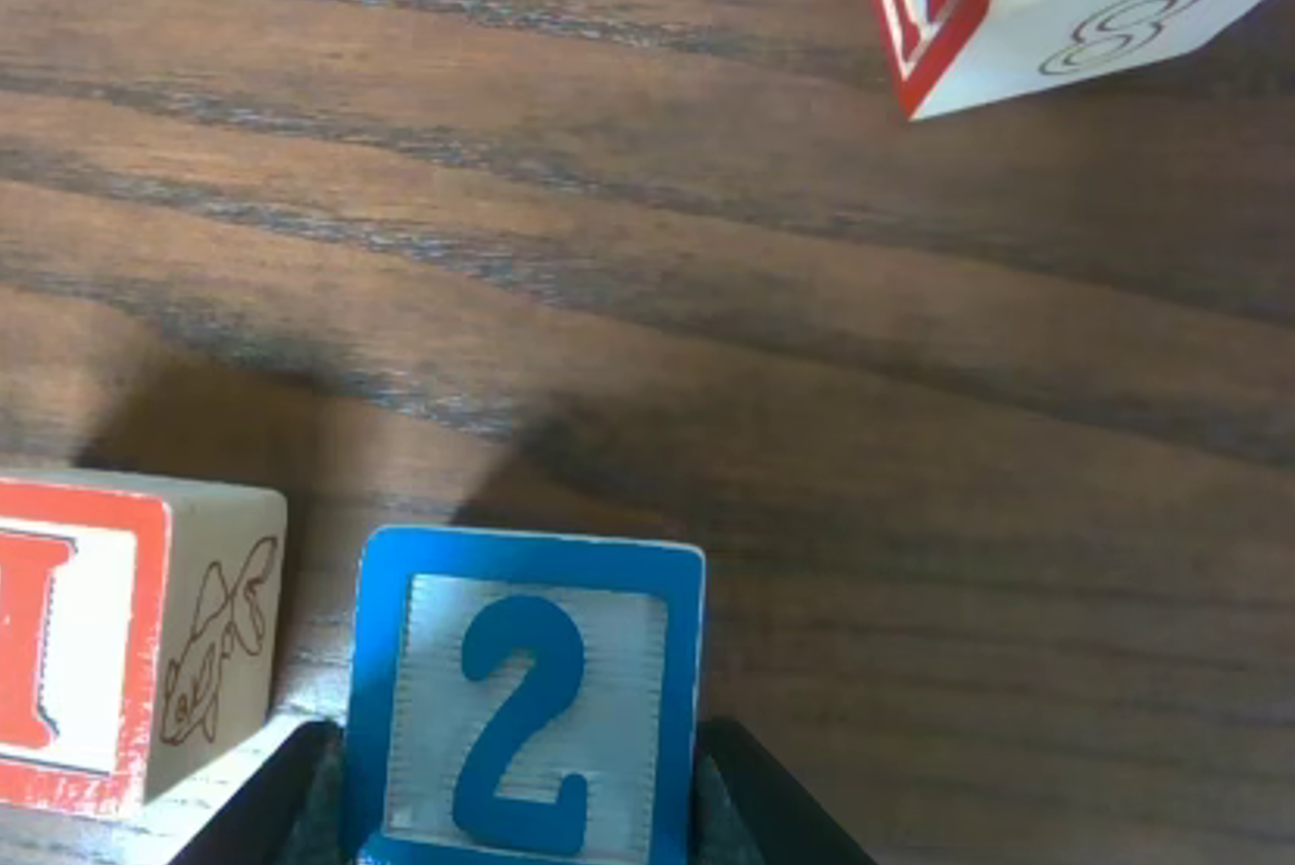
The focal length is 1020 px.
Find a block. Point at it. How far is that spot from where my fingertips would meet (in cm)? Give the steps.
Where the fingertips would meet: at (500, 801), depth ≈ 9.5 cm
Block: at (79, 585), depth ≈ 9.3 cm
Forward = object depth − fingertip depth = 9.3 − 9.5 = -0.2 cm
Right of the fingertips ≈ -3.9 cm
Down from the fingertips ≈ -2.1 cm
Straight-line distance = √(forward² + right² + down²) = √((-0.2)² + (-3.9)² + (-2.1)²) = 4.4 cm
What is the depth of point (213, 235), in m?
0.12
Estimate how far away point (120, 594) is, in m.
0.09
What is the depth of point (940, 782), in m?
0.11
